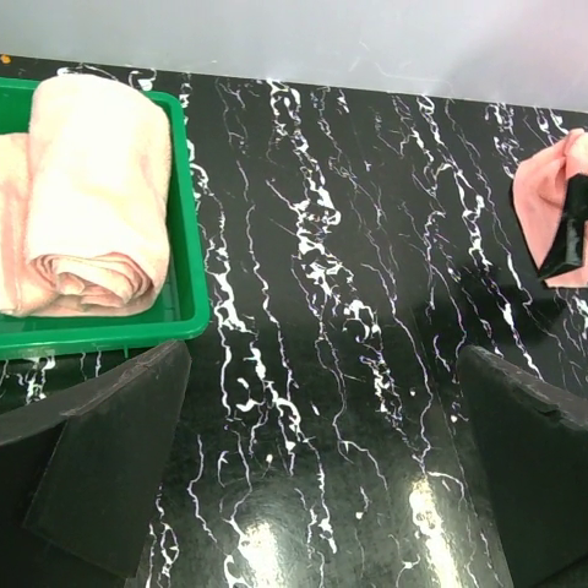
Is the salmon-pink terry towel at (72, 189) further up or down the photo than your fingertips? up
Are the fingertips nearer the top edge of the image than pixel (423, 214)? no
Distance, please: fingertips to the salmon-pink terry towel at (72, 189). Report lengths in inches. roughly 11 inches
